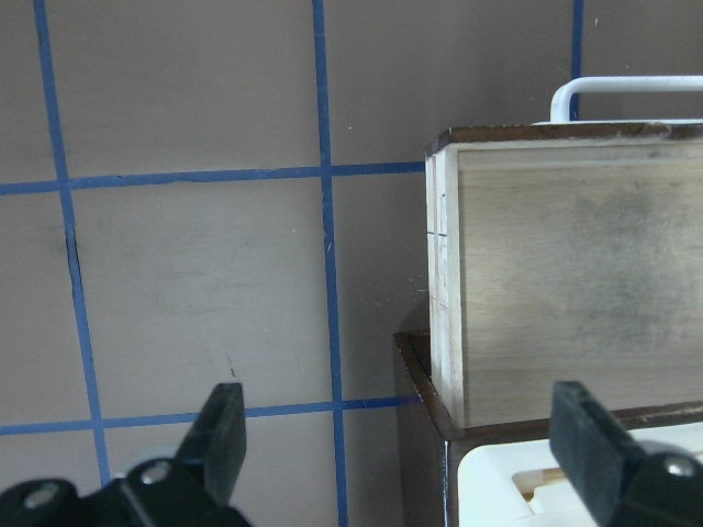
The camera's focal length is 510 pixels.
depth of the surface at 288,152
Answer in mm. approximately 480 millimetres
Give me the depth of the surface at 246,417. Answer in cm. approximately 52.1 centimetres
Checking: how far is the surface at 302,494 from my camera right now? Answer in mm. approximately 540 millimetres
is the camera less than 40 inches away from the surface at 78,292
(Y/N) Y
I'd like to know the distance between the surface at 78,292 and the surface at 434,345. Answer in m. approximately 0.340 metres
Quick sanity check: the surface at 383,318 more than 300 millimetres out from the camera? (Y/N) Y
